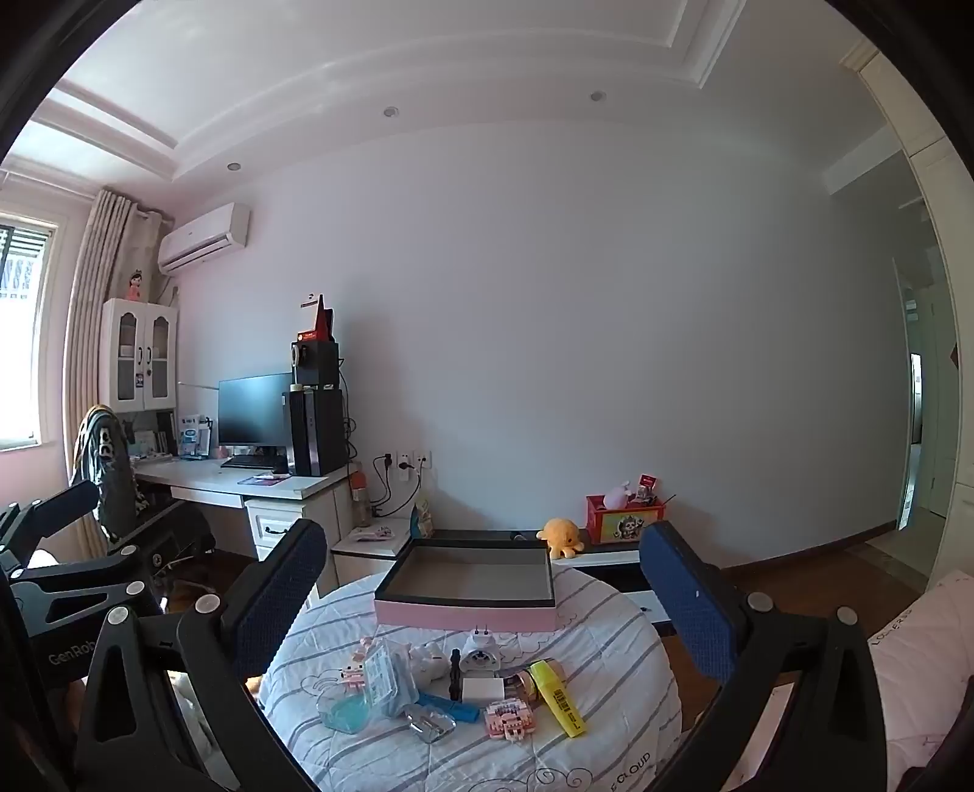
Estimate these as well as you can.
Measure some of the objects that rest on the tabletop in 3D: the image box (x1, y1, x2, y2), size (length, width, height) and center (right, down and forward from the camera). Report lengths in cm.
1. clear plastic packet: [403, 704, 457, 744], [5.9, 3.1, 1.8], [-6.3, 35.3, 28.5] cm
2. yellow highlighter: [529, 661, 586, 738], [8.5, 2.0, 5.6], [7.8, 32.9, 30.1] cm

